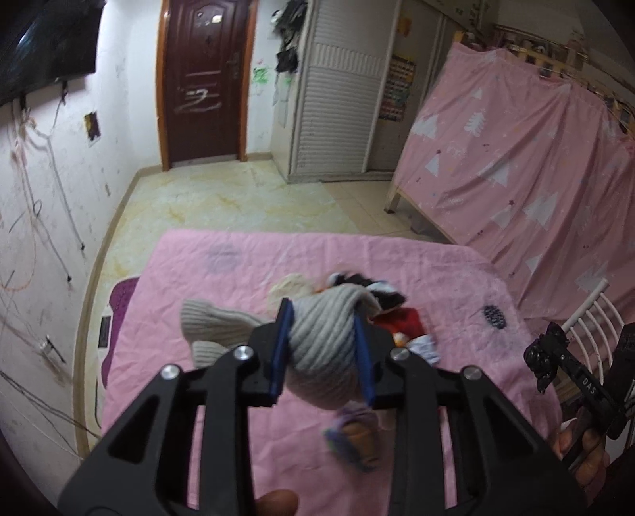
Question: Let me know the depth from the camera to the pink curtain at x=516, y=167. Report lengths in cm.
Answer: 98

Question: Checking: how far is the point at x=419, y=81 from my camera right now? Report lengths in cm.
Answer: 182

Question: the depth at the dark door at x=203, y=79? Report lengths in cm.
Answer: 164

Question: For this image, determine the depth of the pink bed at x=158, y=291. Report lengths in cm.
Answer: 25

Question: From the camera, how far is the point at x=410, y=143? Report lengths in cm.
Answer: 158

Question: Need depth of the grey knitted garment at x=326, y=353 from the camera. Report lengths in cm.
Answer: 9

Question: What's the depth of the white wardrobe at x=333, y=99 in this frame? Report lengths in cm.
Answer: 169

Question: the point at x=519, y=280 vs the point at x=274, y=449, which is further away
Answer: point at x=519, y=280

